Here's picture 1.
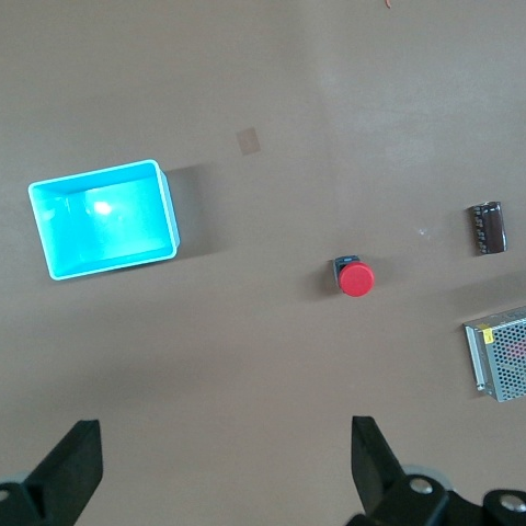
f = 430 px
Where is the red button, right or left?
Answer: Right
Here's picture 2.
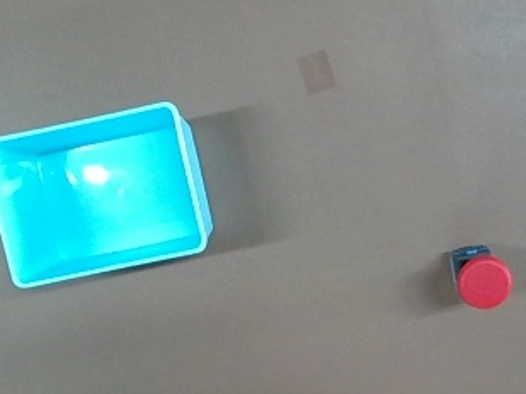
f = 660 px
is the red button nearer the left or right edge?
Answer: Right
